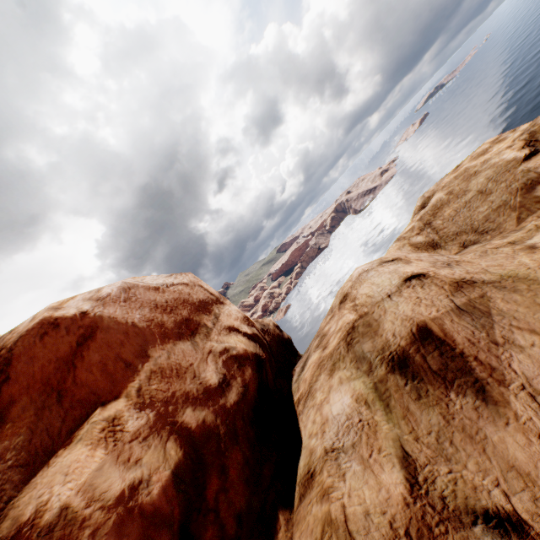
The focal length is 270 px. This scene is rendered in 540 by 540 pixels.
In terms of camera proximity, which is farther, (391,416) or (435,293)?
(435,293)

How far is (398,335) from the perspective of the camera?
3225 mm

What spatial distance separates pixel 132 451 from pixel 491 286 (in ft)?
13.4

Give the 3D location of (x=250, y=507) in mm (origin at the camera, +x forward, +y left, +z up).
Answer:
(2615, 192, -2301)

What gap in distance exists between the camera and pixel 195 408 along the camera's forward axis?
2.99 metres

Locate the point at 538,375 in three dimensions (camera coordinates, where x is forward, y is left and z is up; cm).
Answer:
(234, -232, -92)

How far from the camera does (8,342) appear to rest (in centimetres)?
334

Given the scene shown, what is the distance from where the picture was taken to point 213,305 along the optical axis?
4828 millimetres

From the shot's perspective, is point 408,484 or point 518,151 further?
point 518,151

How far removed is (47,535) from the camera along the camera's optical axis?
1839mm

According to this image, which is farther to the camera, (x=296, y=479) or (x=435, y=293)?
(x=435, y=293)

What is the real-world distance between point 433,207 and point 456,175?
2.89 ft

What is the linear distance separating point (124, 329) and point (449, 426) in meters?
3.74

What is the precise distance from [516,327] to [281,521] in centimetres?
293

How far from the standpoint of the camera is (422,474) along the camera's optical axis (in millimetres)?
2311

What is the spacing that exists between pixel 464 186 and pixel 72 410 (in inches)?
292

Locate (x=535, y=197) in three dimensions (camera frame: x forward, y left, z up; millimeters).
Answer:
(4086, -4016, 1092)

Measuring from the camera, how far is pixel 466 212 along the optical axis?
5.34 m

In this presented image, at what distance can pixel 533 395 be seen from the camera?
2.29 m

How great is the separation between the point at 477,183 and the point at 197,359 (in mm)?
6002

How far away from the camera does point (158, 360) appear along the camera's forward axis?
3.32 meters

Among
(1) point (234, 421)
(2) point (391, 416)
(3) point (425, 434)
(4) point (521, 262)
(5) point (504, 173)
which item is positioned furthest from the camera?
(5) point (504, 173)

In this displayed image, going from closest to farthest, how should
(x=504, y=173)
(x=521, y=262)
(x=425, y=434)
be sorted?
(x=425, y=434) < (x=521, y=262) < (x=504, y=173)
